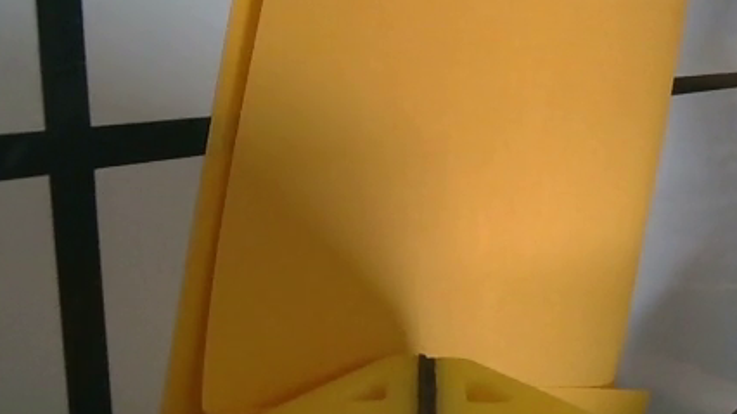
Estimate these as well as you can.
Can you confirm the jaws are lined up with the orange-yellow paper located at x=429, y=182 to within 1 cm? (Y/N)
N.
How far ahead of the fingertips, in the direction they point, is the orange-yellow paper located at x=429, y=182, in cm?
1.5 cm.
